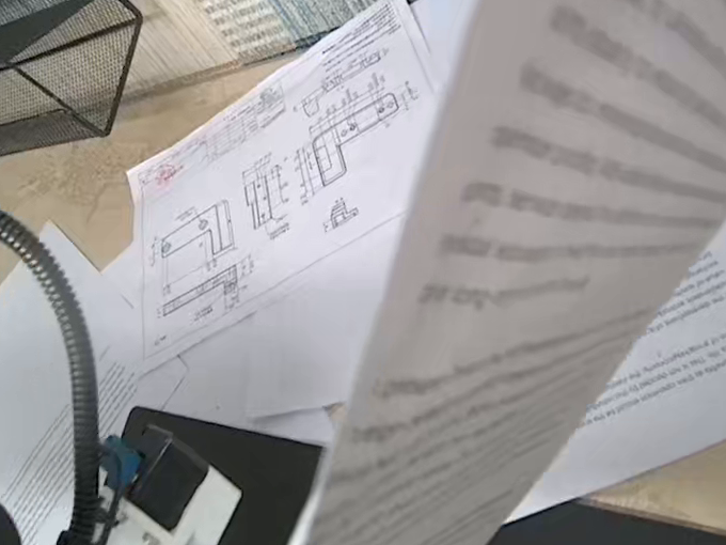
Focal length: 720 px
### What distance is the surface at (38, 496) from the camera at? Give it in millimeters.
About 548 mm.

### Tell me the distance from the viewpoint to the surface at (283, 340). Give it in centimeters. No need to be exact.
About 50 cm.

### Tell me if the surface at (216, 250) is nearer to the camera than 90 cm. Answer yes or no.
Yes.

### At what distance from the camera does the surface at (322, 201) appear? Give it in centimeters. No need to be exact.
About 54 cm.

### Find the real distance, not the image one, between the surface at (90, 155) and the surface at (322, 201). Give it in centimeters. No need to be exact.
About 34 cm.

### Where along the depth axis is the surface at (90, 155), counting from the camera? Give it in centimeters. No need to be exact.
About 73 cm.

